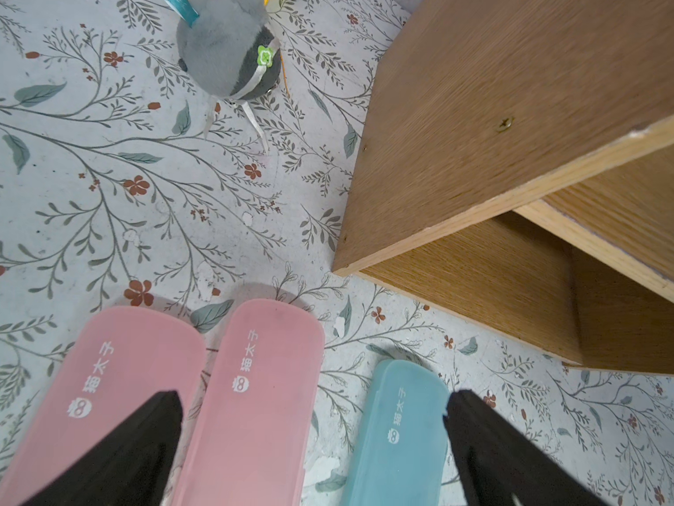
[request] does the gripper need to shift left to line up with the frosted pink pencil case at (243, 466)
[reply] Yes.
[request] How far is it, along the gripper's heading, from the fingertips to the teal case at (402, 438)?
[reply] 8.3 cm.
[request] how much to nudge the hand left or right for the teal case at (402, 438)
[reply] Right 6.5 cm.
